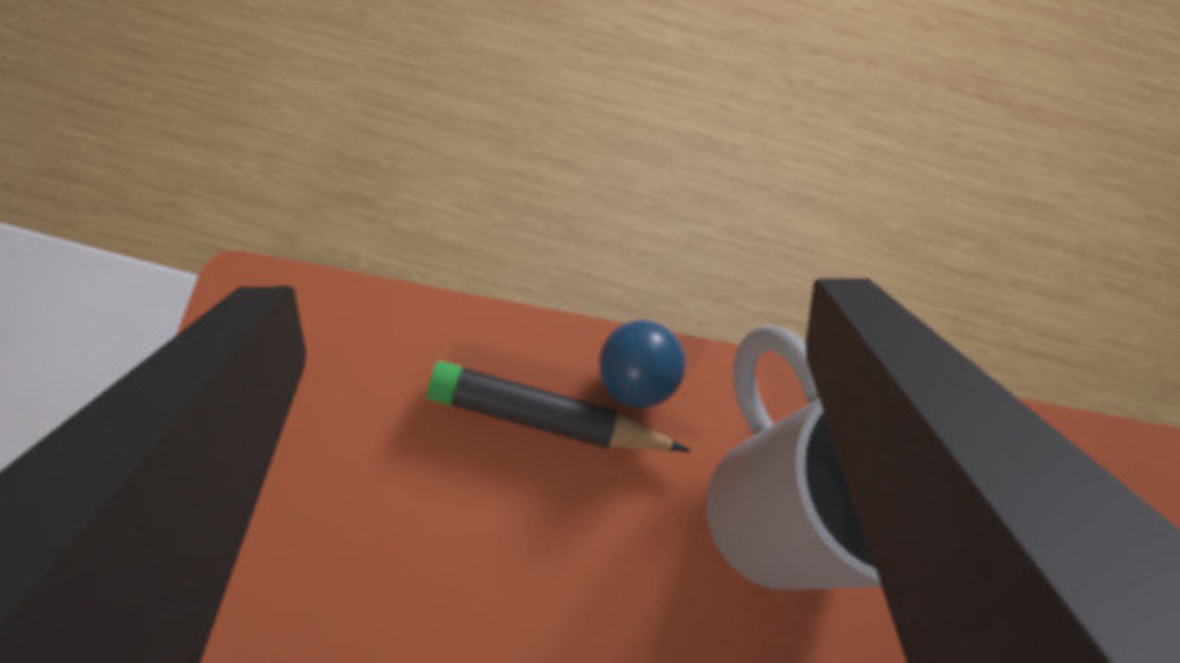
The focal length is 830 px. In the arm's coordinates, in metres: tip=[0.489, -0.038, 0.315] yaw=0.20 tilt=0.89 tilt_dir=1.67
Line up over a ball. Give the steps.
Ball: pixel (642, 364)
Spot straight below the gripper: (493, 512)
Offset right in the picture ≈ 0.062 m
Offset up in the picture ≈ 0.057 m
Picture right, in the arm's axes = (cos(yaw), sin(yaw)) = (cos(0.20), sin(0.20)) = (0.980, 0.199)
Picture up, in the arm's axes = (-sin(yaw), cos(yaw)) = (-0.199, 0.980)
Move = offset right × picture right + offset up × picture up = 0.062 × (0.980, 0.199) + 0.057 × (-0.199, 0.980) = (0.049, 0.068) m
Goal = tip + move = (0.489, -0.038) + (0.049, 0.068) = (0.538, 0.030) m
Distance to move = √(0.049² + 0.068²) = 0.084 m
Lined up before moving (within 0.02 m)? 0.084 ≥ 0.02, so no
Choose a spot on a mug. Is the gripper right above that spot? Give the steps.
Mug: pixel (772, 488)
Spot straight below the gripper: (493, 512)
Offset right in the picture ≈ 0.096 m
Offset up in the picture ≈ -0.001 m
Picture right, in the arm's axes = (cos(yaw), sin(yaw)) = (cos(0.20), sin(0.20)) = (0.980, 0.199)
Picture up, in the arm's axes = (-sin(yaw), cos(yaw)) = (-0.199, 0.980)
Move = offset right × picture right + offset up × picture up = 0.096 × (0.980, 0.199) + (-0.001) × (-0.199, 0.980) = (0.094, 0.018) m
Goal = tip + move = (0.489, -0.038) + (0.094, 0.018) = (0.583, -0.020) m
Distance to move = √(0.094² + 0.018²) = 0.096 m
Lined up (within 0.02 m)? 0.096 ≥ 0.02, so no
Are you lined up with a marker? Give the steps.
Marker: pixel (541, 409)
Spot straight below the gripper: (493, 512)
Offset right in the picture ≈ 0.020 m
Offset up in the picture ≈ 0.042 m
Picture right, in the arm's axes = (cos(yaw), sin(yaw)) = (cos(0.20), sin(0.20)) = (0.980, 0.199)
Picture up, in the arm's axes = (-sin(yaw), cos(yaw)) = (-0.199, 0.980)
Move = offset right × picture right + offset up × picture up = 0.020 × (0.980, 0.199) + 0.042 × (-0.199, 0.980) = (0.011, 0.045) m
Goal = tip + move = (0.489, -0.038) + (0.011, 0.045) = (0.500, 0.007) m
Distance to move = √(0.011² + 0.045²) = 0.046 m
Lined up (within 0.02 m)? 0.046 ≥ 0.02, so no
